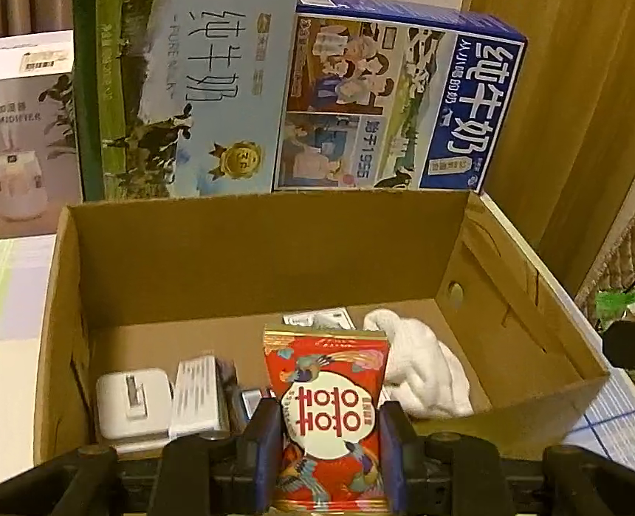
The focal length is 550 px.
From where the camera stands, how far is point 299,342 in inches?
6.76

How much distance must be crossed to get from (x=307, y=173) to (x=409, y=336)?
0.283 m

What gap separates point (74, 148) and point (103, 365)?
0.700ft

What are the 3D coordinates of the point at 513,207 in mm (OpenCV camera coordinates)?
(338, -90, 911)

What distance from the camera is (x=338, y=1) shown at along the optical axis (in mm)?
556

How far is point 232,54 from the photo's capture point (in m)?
0.483

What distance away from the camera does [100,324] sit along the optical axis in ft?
1.463

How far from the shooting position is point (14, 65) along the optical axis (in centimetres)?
43.6

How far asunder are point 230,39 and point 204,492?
0.462m

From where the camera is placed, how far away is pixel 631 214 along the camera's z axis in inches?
37.94

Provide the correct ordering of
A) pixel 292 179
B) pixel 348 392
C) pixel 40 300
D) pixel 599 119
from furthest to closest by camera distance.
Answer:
pixel 599 119 > pixel 292 179 > pixel 40 300 > pixel 348 392

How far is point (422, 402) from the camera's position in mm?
405

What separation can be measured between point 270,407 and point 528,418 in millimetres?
222

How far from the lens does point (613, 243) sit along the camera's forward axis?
1022mm

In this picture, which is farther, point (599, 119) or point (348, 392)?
point (599, 119)

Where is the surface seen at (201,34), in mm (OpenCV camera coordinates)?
(-105, -201, 460)

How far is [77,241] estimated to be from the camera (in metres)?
0.372

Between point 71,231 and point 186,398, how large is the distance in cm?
14.3

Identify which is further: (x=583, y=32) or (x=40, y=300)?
(x=583, y=32)

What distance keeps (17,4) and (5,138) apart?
95.2 cm

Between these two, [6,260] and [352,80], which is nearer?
[6,260]

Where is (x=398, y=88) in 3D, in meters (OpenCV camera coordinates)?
(0.090, -0.190, 0.594)

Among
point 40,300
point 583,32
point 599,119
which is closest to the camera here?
point 40,300
